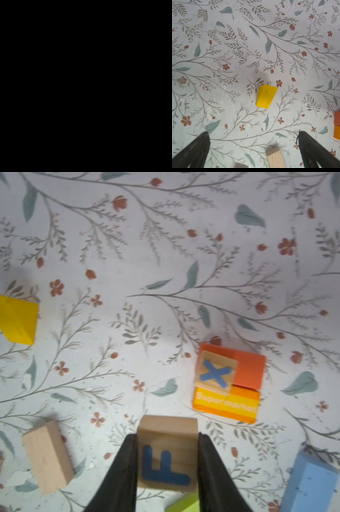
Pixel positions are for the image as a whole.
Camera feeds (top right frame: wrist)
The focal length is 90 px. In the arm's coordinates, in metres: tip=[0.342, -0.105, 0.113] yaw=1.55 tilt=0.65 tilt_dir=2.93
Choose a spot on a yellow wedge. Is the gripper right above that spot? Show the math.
Yellow wedge: at (267, 96)
Spot straight below the gripper: (246, 117)
Error right in the image ≈ 0.039 m
Error up in the image ≈ 0.043 m
Image right, in the arm's axes = (cos(yaw), sin(yaw)) = (cos(1.55), sin(1.55)) = (0.021, 1.000)
Image up, in the arm's axes = (-sin(yaw), cos(yaw)) = (-1.000, 0.021)
Move = error right × image right + error up × image up = 0.039 × (0.021, 1.000) + 0.043 × (-1.000, 0.021) = (-0.042, 0.040) m
Goal = tip + move = (0.342, -0.105) + (-0.042, 0.040) = (0.300, -0.065) m
Length of the move = √((-0.042)² + 0.040²) = 0.058 m
Lined up (within 0.02 m)? 0.058 ≥ 0.02, so no
